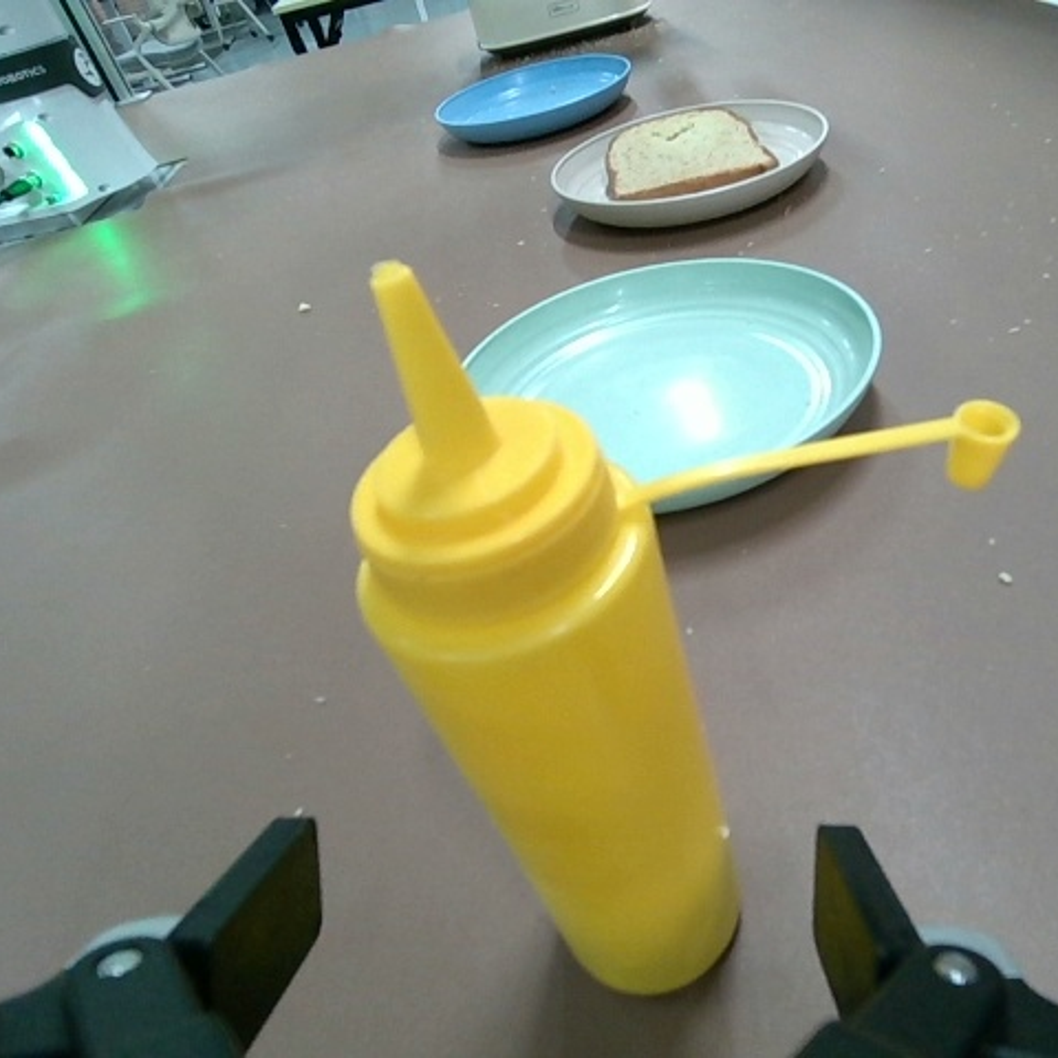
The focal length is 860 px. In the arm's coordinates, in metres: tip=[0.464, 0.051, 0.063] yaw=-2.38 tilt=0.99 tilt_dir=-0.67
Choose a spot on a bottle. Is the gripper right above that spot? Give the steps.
Bottle: pixel (538, 682)
Where the gripper would land: (575, 843)
Error right in the picture ≈ 0.009 m (measured parallel to the ground, though from here the point appears left of the landing spot)
Error up in the picture ≈ -0.007 m (measured parallel to the ground, though from here the point appears above the landing spot)
Picture right, in the arm's axes = (cos(yaw), sin(yaw)) = (cos(-2.38), sin(-2.38)) = (-0.724, -0.690)
Picture up, in the arm's axes = (-sin(yaw), cos(yaw)) = (0.690, -0.724)
Move = error right × picture right + error up × picture up = 0.009 × (-0.724, -0.690) + (-0.007) × (0.690, -0.724) = (-0.011, -0.001) m
Target = tip + move = (0.464, 0.051) + (-0.011, -0.001) = (0.453, 0.050) m
Distance to move = √((-0.011)² + (-0.001)²) = 0.011 m
Lined up (within 0.02 m)? 0.011 < 0.02, so yes
